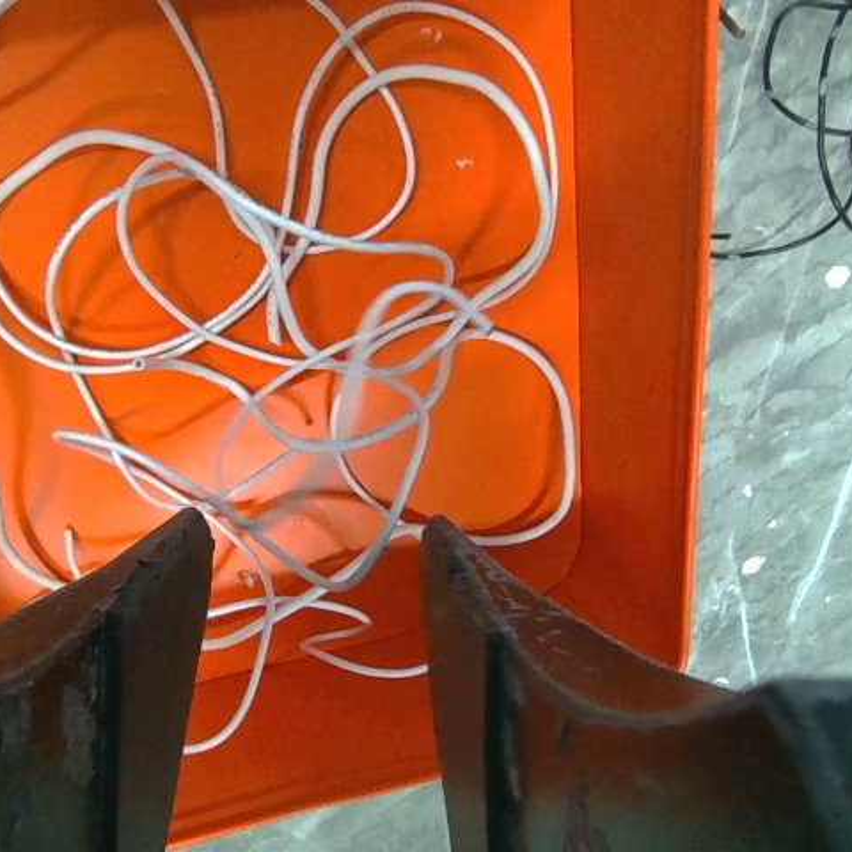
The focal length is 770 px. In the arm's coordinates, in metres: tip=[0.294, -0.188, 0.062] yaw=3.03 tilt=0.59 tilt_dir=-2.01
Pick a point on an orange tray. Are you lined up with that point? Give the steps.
Orange tray: pixel (645, 267)
Spot straight below the gripper: (280, 433)
Offset right in the image ≈ 0.075 m
Offset up in the image ≈ 0.046 m
Image right, in the arm's axes = (cos(yaw), sin(yaw)) = (cos(3.03), sin(3.03)) = (-0.994, 0.111)
Image up, in the arm's axes = (-sin(yaw), cos(yaw)) = (-0.111, -0.994)
Move = offset right · image right + offset up · image up = 0.075 · (-0.994, 0.111) + 0.046 · (-0.111, -0.994) = (-0.080, -0.037) m
New position = tip + move = (0.294, -0.188) + (-0.080, -0.037) = (0.214, -0.225) m
Length of the move = √((-0.080)² + (-0.037)²) = 0.088 m
Lined up (within 0.02 m)? 0.088 ≥ 0.02, so no
